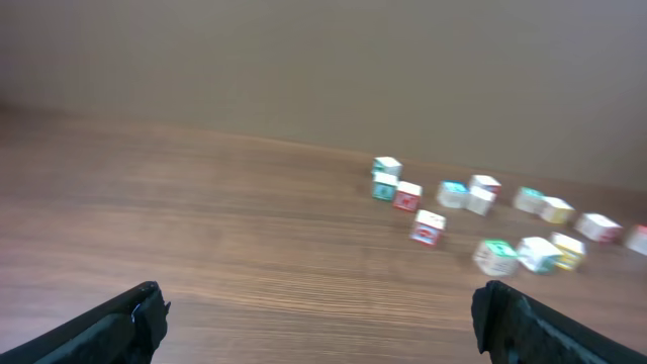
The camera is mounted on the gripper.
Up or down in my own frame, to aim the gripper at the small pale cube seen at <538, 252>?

Move down.

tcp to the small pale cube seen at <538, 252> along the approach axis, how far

Something like 24.1cm.

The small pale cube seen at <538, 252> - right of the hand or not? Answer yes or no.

Yes.

